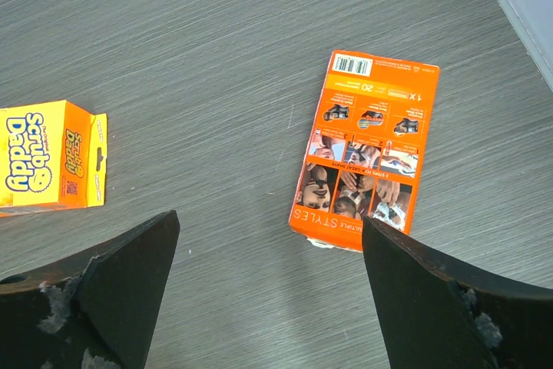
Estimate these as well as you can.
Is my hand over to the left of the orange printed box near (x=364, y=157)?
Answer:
yes
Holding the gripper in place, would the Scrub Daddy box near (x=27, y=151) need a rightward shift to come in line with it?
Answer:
yes
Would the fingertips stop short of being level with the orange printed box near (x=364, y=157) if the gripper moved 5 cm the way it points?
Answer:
yes
